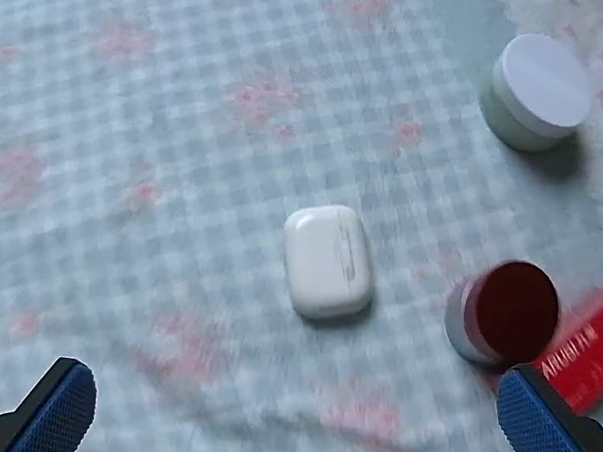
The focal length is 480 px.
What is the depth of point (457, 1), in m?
0.318
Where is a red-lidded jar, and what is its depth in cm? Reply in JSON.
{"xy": [506, 313], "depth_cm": 22.6}
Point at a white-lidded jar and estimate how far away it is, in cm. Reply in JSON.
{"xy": [537, 91], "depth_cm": 25.7}
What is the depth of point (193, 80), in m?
0.288
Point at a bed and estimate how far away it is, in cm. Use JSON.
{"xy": [64, 125], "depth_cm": 27.7}
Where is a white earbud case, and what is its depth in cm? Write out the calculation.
Position in the image: (329, 261)
Opposite edges: (320, 206), (334, 318)
Apparent size = √((334 − 320)² + (318 − 206)²) = 113 px
Real size ≈ 5.9 cm
Depth = focal length × real size ÷ apparent size = 480 × 5.9 ÷ 113 = 25.1 cm
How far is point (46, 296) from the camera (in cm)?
24.9
